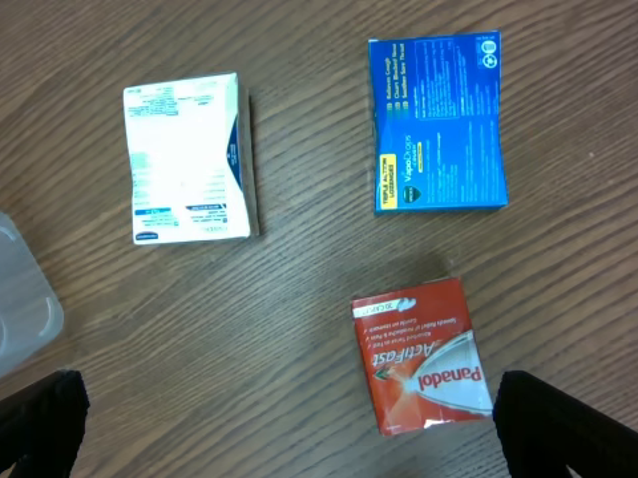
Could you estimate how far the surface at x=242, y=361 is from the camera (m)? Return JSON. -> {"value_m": 0.312}
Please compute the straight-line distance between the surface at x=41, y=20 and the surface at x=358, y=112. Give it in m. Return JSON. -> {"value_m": 0.269}
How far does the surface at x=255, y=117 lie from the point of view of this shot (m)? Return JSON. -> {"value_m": 0.318}
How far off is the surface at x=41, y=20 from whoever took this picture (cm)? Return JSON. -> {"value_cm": 33.2}
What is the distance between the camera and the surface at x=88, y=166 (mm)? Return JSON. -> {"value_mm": 325}
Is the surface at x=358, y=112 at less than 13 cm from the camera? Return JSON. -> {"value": false}
